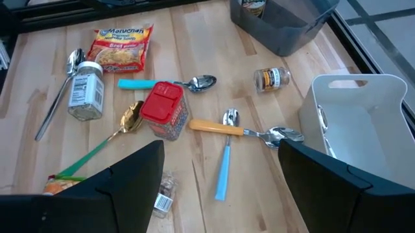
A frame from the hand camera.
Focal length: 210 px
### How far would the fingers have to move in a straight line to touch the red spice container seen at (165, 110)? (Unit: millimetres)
209 millimetres

